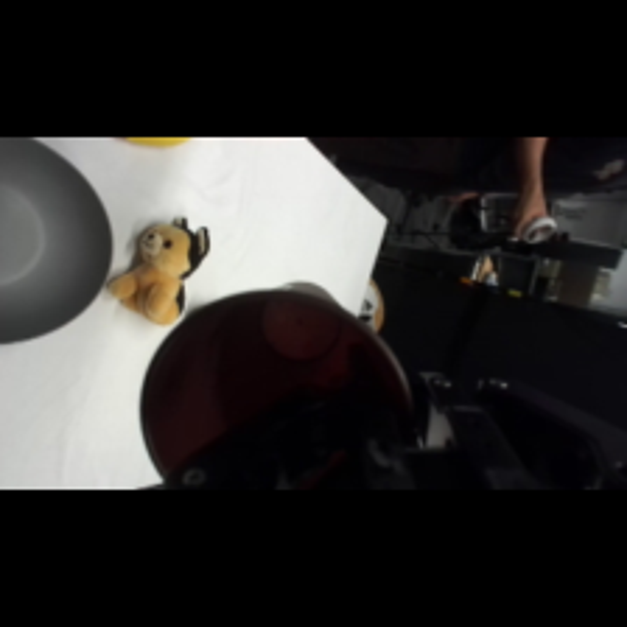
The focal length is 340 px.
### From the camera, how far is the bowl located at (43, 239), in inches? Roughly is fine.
About 13 in.

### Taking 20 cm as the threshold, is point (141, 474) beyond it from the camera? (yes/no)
Yes.

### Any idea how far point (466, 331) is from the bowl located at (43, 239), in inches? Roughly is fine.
My estimate is 89 in.

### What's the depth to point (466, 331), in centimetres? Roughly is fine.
About 220 cm.

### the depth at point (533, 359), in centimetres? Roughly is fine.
It's roughly 193 cm from the lens.

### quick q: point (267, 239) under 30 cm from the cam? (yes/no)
No.

